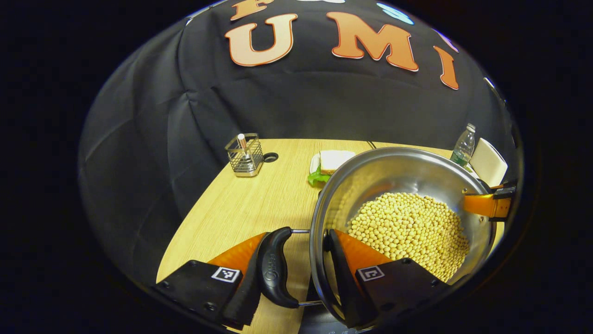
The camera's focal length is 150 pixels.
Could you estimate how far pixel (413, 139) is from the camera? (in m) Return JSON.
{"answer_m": 0.512}
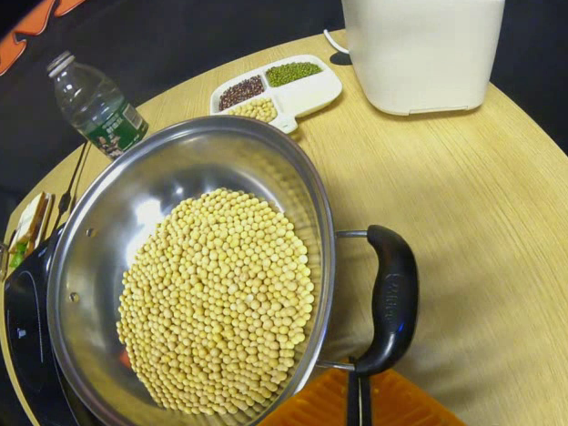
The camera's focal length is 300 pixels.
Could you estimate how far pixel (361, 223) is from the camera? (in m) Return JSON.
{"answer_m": 0.185}
